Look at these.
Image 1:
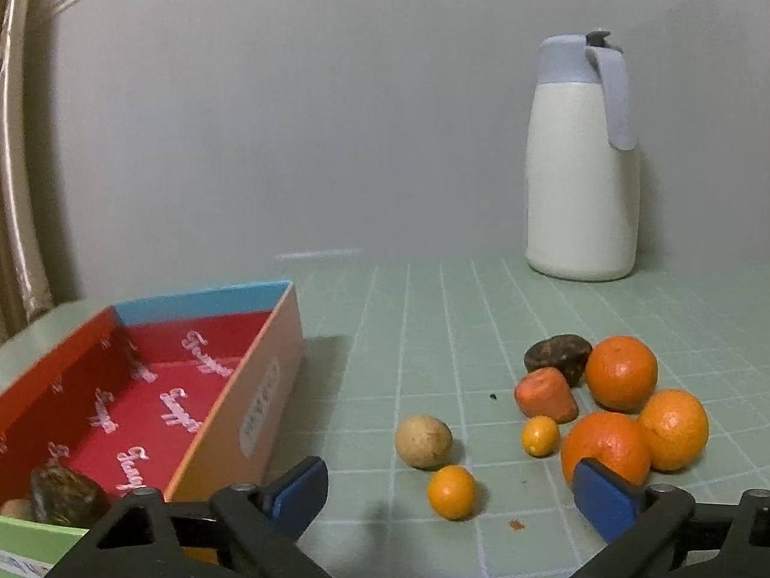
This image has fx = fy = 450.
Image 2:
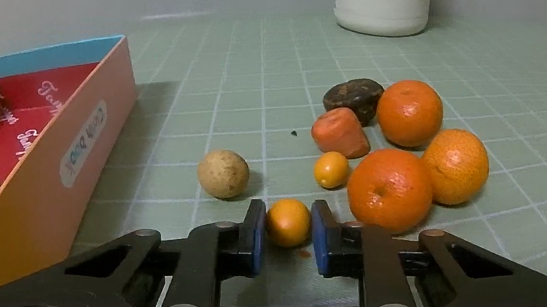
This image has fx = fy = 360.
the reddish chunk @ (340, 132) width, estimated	0.029 meters.
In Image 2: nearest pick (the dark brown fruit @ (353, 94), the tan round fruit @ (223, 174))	The tan round fruit.
